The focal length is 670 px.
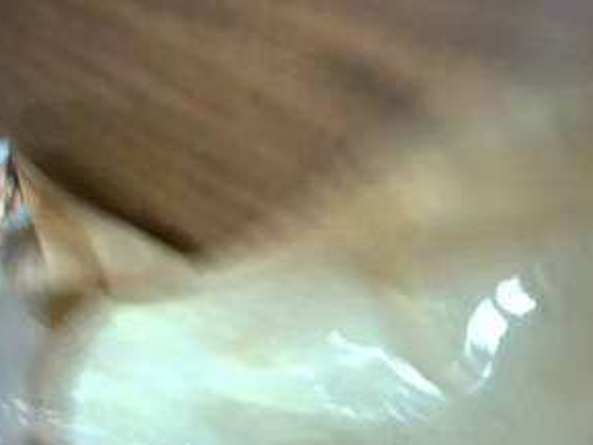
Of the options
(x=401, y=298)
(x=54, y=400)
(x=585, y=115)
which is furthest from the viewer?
(x=54, y=400)

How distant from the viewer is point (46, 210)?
0.171m

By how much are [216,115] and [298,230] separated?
0.104 ft

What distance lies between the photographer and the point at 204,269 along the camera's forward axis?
5.95 inches

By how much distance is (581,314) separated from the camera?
0.338 feet

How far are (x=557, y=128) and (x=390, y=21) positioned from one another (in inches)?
1.38

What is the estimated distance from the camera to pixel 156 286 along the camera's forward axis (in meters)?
0.158

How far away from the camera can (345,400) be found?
130 millimetres

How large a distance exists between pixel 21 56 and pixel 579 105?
14.6cm

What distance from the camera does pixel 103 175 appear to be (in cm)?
16.9

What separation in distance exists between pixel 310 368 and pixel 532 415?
0.147ft

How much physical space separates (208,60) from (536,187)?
0.245 feet

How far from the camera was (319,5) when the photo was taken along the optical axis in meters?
0.127

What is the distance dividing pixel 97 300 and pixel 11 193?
0.133ft

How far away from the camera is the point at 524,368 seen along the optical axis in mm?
109

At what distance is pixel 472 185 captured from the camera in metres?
0.112

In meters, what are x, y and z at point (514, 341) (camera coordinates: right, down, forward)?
(0.036, 0.020, 0.110)

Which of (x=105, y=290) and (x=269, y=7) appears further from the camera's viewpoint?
(x=105, y=290)

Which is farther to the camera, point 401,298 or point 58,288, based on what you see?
point 58,288

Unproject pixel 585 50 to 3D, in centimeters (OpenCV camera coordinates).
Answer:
(4.3, -2.6, 10.0)

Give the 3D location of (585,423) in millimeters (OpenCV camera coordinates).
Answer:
(46, 32, 104)

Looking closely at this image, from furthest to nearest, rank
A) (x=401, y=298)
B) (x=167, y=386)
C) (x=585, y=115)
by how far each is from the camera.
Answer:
1. (x=167, y=386)
2. (x=401, y=298)
3. (x=585, y=115)

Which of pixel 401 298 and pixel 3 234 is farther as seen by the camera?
pixel 3 234
